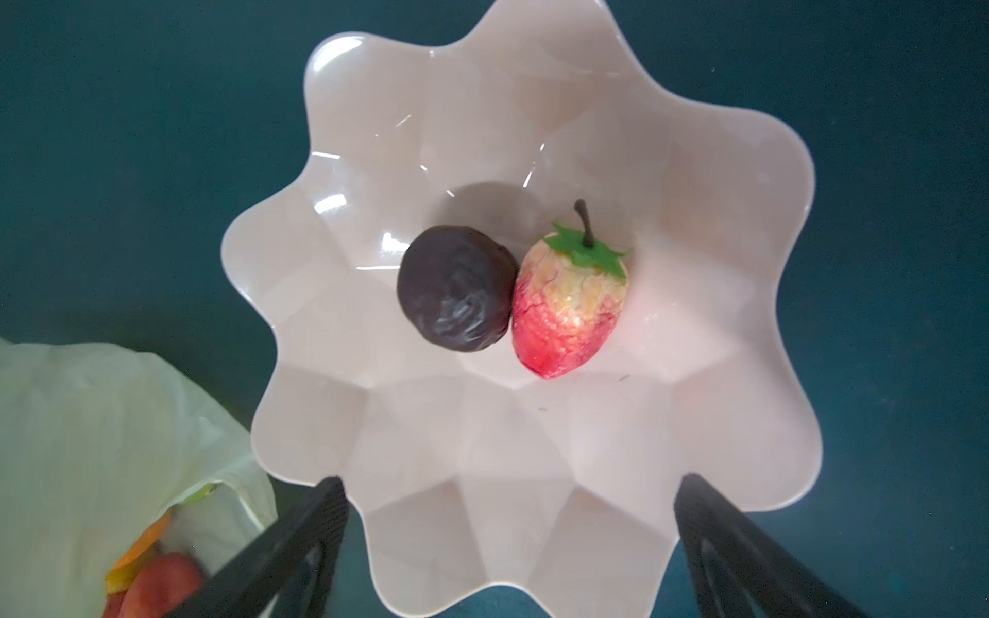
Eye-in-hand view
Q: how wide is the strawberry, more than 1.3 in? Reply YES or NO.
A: YES
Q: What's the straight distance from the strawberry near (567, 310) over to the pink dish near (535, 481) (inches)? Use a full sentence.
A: Measured in 3D, the distance from the strawberry to the pink dish is 3.5 in.
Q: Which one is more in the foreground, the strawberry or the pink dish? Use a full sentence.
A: Measured from the camera, the closer of the strawberry and the pink dish is the strawberry.
